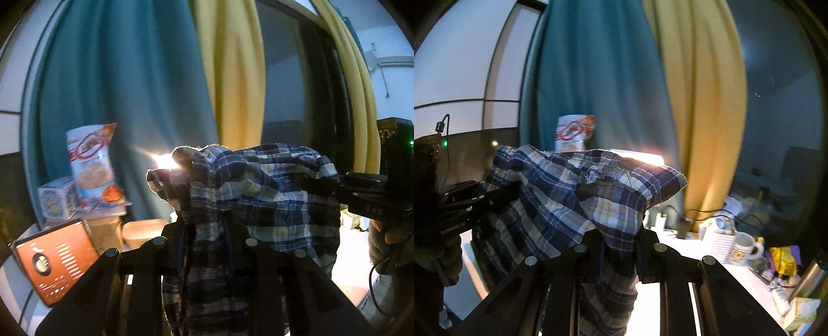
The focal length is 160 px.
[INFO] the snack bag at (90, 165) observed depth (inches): 16.4
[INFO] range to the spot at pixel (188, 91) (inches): 17.3
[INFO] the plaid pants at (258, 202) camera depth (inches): 4.9
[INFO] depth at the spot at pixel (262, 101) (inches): 20.5
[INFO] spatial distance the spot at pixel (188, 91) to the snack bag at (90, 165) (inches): 15.4
